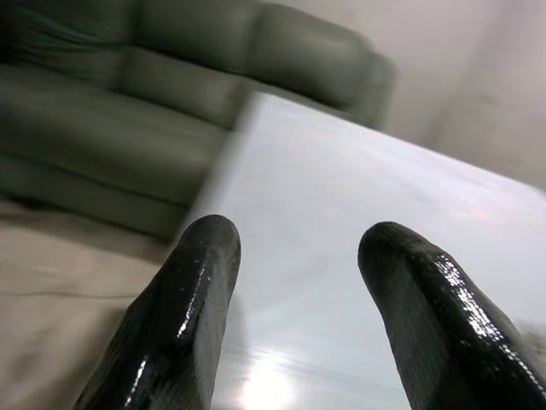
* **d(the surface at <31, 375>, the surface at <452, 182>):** 1.03 metres
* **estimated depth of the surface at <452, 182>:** 0.71 metres
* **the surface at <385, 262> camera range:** 0.09 metres
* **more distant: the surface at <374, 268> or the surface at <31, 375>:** The surface at <31, 375>
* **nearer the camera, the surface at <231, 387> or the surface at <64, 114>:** The surface at <231, 387>
